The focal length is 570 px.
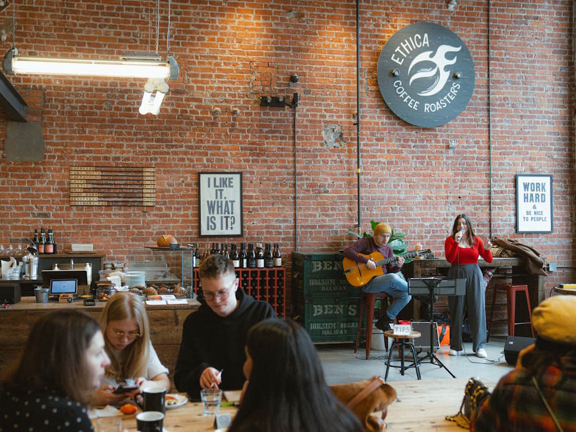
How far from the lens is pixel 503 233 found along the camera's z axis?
849 centimetres

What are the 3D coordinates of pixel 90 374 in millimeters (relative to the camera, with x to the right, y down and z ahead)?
(-602, 484, 1742)

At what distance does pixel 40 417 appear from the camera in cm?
166

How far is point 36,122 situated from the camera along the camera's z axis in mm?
7236

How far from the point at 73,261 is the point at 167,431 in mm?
5544

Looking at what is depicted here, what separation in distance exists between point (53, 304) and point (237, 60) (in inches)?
172

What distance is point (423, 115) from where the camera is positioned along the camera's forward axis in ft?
27.1

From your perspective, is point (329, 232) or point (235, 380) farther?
point (329, 232)

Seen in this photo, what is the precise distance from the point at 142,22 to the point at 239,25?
128cm

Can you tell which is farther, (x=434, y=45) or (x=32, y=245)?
(x=434, y=45)

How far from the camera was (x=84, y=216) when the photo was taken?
24.1 feet

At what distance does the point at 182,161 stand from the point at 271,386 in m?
6.44

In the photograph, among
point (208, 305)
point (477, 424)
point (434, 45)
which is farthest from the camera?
point (434, 45)

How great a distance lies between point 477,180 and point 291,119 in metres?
2.93

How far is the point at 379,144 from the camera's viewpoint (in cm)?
816

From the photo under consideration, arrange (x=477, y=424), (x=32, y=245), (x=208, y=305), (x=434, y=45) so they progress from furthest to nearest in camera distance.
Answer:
(x=434, y=45) > (x=32, y=245) > (x=208, y=305) > (x=477, y=424)

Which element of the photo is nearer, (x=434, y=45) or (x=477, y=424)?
(x=477, y=424)

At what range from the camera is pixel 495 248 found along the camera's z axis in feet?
26.4

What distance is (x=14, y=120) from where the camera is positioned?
717cm

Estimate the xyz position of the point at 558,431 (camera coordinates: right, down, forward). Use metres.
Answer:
(0.85, 0.67, 1.78)

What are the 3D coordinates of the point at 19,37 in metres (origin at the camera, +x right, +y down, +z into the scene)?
(-3.41, -2.26, 7.23)

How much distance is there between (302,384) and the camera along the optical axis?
145cm

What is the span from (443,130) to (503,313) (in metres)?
2.85
